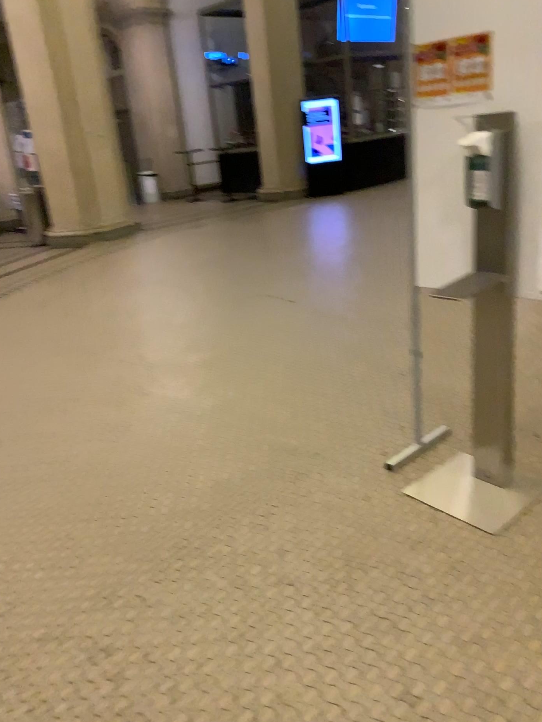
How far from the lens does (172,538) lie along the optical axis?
7.48 feet

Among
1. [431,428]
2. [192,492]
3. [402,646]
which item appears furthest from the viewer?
[431,428]

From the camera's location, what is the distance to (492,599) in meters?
1.83

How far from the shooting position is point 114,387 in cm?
375

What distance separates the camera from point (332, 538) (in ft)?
7.16

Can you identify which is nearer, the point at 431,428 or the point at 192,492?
the point at 192,492

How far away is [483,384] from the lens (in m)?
2.19

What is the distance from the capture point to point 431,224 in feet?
7.40

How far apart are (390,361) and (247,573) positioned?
1.95 meters

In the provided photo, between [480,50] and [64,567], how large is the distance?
2.23 metres

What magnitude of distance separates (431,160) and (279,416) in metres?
1.48

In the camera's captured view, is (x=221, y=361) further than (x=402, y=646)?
Yes

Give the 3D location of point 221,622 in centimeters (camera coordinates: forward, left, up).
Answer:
(186, 15, -78)

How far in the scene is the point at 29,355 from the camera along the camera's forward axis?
4.52 meters

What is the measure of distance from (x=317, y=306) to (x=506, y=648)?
11.2ft

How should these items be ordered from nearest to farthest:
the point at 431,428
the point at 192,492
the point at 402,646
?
the point at 402,646 → the point at 192,492 → the point at 431,428

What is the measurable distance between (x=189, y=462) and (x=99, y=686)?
1.19 m

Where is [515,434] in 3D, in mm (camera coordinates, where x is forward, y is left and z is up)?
(2745, -1087, -325)

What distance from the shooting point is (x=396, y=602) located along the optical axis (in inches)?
73.3

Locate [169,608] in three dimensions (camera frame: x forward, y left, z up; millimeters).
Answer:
(1941, 318, -774)

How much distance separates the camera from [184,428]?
3.13 metres

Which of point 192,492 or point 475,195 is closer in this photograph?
point 475,195

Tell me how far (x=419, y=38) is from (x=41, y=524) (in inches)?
90.0
